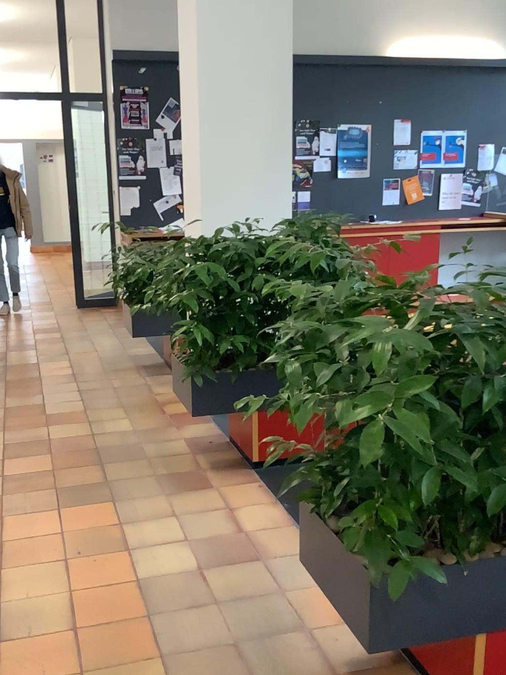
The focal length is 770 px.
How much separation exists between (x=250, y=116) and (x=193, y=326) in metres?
1.58

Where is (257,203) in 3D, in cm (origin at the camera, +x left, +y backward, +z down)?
(-3, -472, -82)

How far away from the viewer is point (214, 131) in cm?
459

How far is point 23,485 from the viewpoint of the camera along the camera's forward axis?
12.4 feet

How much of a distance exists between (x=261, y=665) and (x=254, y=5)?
3.64m

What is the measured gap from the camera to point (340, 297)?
2.03m

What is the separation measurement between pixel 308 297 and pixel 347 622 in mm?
854

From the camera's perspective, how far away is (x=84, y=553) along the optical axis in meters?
3.09

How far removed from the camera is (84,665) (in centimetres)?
238

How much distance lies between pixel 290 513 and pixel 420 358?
6.18 feet

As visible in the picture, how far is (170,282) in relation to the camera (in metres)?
3.93

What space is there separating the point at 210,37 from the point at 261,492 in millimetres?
2628

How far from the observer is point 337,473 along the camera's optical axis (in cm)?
197

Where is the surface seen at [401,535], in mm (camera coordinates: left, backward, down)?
(-359, -1851, 477)

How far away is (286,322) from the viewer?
6.86 feet

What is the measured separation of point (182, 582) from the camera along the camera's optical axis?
287cm

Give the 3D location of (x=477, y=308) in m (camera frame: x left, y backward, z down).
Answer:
(-0.57, -1.98, -0.07)
